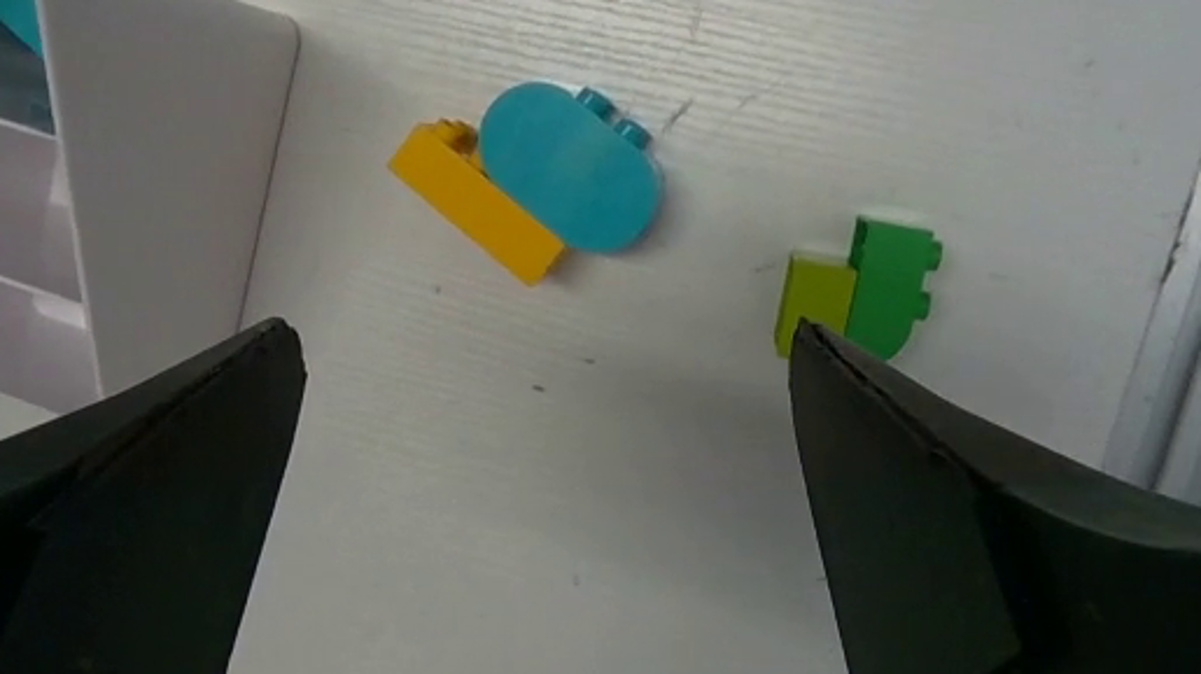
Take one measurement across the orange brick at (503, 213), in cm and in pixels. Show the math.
Real span ≈ 6.5 cm
Edges: (410, 132), (558, 260)
Apparent span = sqrt((558 - 410)^2 + (260 - 132)^2) = 196 px
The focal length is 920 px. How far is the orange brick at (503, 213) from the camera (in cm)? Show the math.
Depth = focal length * real span / apparent span = 920 * 6.5 / 196 = 30.5 cm
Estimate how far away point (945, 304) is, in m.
0.31
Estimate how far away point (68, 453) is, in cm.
8.9
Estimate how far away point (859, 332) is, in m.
0.28
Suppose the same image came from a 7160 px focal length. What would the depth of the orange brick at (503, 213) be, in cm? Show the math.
Depth = focal length * real span / apparent span = 7160 * 6.5 / 196 = 237.4 cm
